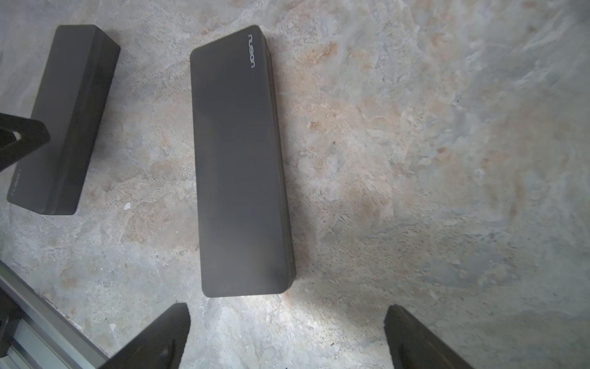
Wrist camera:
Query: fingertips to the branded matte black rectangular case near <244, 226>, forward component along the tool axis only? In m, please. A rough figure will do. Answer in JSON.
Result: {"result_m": 0.07}
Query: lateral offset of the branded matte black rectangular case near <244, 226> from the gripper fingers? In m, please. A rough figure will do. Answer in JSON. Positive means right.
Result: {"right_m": -0.04}
